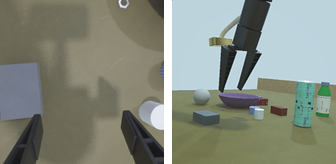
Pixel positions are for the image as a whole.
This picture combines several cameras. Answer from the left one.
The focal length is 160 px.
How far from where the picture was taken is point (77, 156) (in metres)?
0.218

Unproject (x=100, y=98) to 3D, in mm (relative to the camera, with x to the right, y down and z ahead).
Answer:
(25, 22, 219)

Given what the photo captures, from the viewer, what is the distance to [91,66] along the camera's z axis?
0.215m

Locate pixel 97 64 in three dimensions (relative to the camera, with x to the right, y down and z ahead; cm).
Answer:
(2.1, -2.3, 21.6)

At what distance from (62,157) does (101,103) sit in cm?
8.9

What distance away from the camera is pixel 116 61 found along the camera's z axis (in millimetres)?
220

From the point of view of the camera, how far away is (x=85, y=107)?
0.217 metres

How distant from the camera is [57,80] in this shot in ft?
0.687

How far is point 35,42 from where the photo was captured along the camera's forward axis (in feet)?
0.666

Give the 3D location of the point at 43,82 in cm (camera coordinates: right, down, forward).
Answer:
(-5.0, 0.0, 20.7)

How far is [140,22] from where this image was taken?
22.2 cm

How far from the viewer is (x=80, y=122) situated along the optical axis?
217 mm

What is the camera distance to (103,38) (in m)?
0.216
